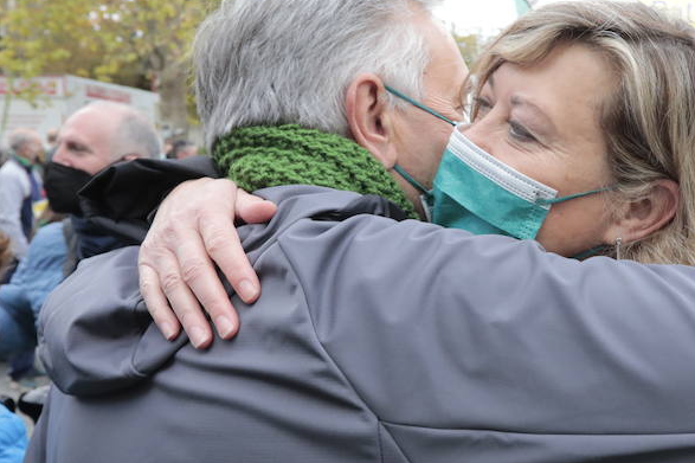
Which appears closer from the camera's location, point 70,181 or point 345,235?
point 345,235

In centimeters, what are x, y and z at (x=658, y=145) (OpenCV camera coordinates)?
(42, -12, 122)

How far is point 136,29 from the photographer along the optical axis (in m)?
15.4

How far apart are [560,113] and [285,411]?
577mm

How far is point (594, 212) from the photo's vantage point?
1.29 metres

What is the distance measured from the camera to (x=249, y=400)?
0.97 m

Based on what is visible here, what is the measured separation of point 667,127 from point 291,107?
1.80 ft

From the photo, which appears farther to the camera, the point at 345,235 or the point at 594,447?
the point at 345,235

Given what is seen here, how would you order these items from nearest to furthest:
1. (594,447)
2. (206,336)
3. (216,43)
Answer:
(594,447)
(206,336)
(216,43)

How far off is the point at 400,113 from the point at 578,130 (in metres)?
0.33

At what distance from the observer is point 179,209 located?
3.92 ft

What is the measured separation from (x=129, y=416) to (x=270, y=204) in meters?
0.29

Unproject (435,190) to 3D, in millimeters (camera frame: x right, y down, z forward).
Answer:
(139, -65, 1464)

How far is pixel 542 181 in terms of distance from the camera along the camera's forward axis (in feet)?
4.19

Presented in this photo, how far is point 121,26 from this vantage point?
636 inches

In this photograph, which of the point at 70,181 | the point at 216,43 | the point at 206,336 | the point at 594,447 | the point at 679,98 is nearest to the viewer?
the point at 594,447

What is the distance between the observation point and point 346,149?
1.32m

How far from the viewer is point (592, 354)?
872 millimetres

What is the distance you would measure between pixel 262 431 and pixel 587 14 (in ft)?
2.29

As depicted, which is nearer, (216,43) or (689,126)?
(689,126)

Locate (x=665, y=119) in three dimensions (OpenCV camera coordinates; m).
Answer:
(0.43, -0.15, 1.22)

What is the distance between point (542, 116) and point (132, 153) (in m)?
3.65

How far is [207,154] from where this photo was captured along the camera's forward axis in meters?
1.59
